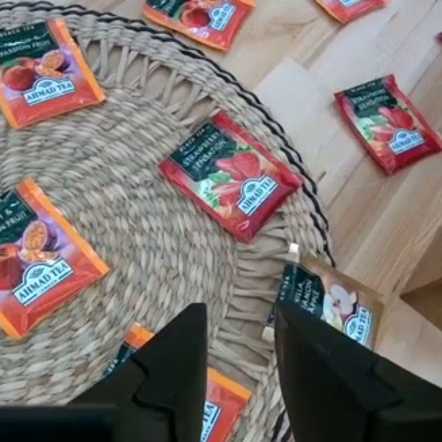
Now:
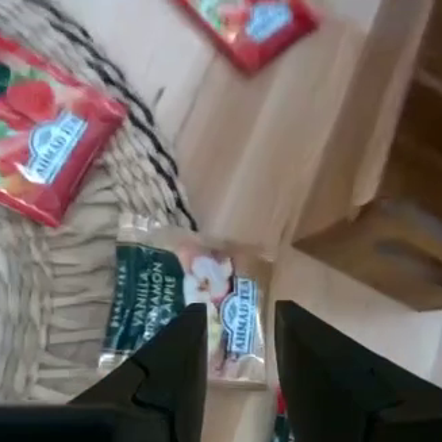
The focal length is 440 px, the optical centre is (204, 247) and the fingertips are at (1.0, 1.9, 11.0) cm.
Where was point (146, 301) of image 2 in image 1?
[299, 301]
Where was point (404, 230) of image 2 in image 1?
out of view
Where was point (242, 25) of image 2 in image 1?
[387, 140]
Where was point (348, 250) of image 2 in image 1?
out of view
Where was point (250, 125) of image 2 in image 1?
[382, 207]
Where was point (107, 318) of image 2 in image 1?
[266, 309]
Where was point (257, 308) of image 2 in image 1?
[369, 331]
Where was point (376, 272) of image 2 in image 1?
out of view
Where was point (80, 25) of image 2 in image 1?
[279, 124]
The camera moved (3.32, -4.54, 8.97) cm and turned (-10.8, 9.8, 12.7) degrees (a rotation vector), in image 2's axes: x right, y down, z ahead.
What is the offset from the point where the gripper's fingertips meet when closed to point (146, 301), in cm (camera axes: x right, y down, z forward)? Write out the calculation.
In image 1: (299, 301)
Lens distortion: small
With the camera's turn undone = (299, 301) rotated by (10.8, -9.8, -12.7) degrees = (223, 204)
Disparity in y = 204 − 301 = -97 px
Pixels from centre = 204 − 247 = -43 px
Depth = (focal length × move down − pixels from centre × move ahead) ÷ disparity = (440 × (-4.54) − (-43) × 8.97) ÷ (-97) = (-1997.6 − (-385.71)) ÷ (-97) = -1611.89 ÷ (-97) = 16.6 cm
Right of the camera = (x − centre x) × depth ÷ focal length = (146 − 204) × 16.6 ÷ 440 = -2.2 cm
Down from the camera = (y − centre y) × depth ÷ focal length = (301 − 247) × 16.6 ÷ 440 = 2.0 cm
From the fingertips = (right, down, depth) − fingertips = (-2.2, 2.0, 16.6) − (1.0, 1.9, 11.0) = (-3.2, 0.1, 5.6) cm
Between the fingers? no
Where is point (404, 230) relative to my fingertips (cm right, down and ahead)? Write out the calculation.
In image 1: out of view, so can't triangulate
Estimated depth ≈ 16.1 cm
Right of the camera = (x − centre x) × depth ÷ focal length = (404 − 204) × 16.1 ÷ 440 = 7.3 cm
Down from the camera = (y − centre y) × depth ÷ focal length = (230 − 247) × 16.1 ÷ 440 = -0.6 cm
From the fingertips = (right, down, depth) − fingertips = (7.3, -0.6, 16.1) − (1.0, 1.9, 11.0) = (6.3, -2.5, 5.1) cm
Between the fingers? no
